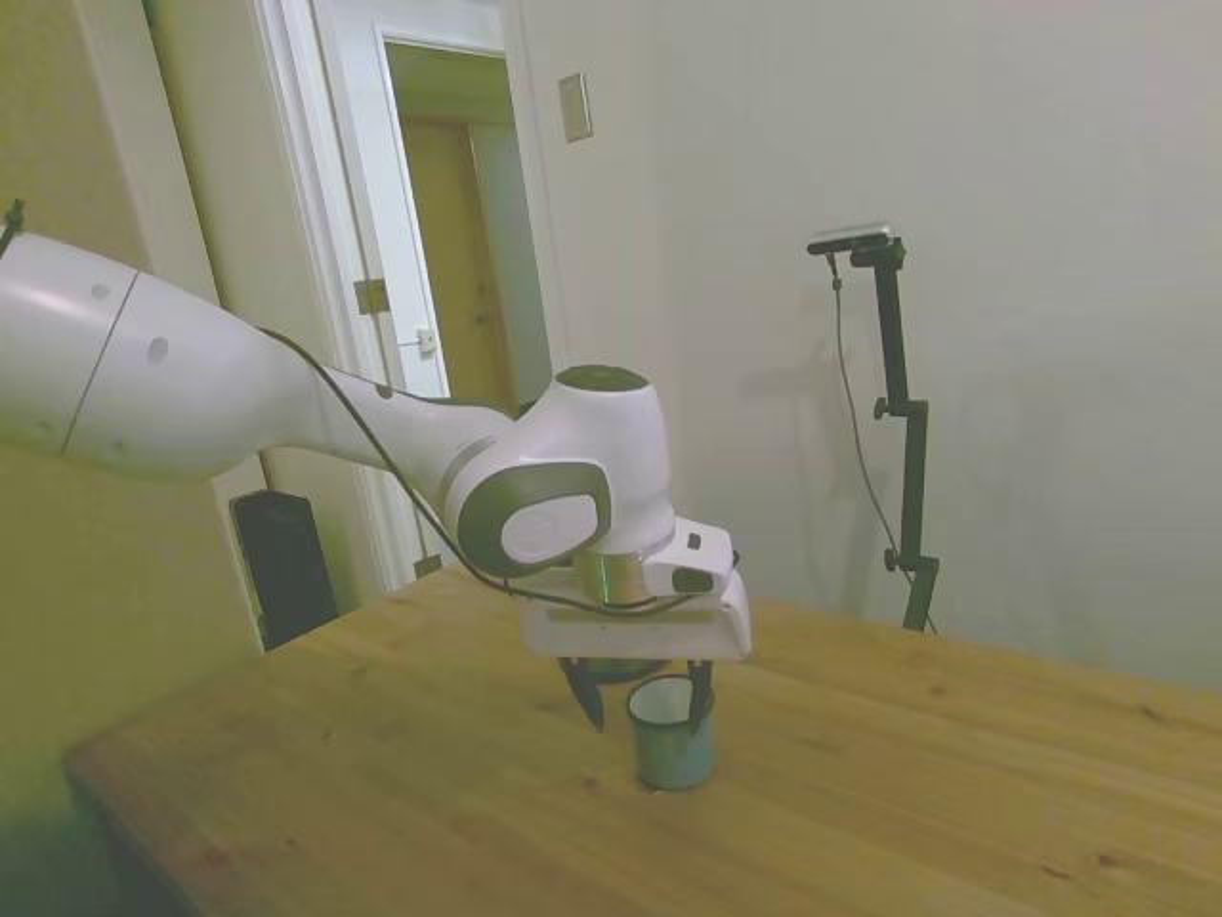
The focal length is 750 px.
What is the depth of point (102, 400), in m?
0.368
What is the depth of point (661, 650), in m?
0.633
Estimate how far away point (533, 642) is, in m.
0.655
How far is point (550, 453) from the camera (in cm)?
51.6
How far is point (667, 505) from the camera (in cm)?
58.4
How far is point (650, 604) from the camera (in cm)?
60.6
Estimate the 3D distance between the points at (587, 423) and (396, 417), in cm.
15.3
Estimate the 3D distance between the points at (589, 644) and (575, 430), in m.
0.217
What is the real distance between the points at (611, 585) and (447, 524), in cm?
13.7
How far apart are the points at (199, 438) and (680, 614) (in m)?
0.377
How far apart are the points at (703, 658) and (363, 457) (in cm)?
32.3
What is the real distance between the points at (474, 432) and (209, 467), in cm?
18.7
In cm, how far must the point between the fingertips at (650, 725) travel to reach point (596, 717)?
5.1
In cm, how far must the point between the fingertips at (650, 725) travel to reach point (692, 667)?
9.2
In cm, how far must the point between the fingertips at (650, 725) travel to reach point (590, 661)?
9.3
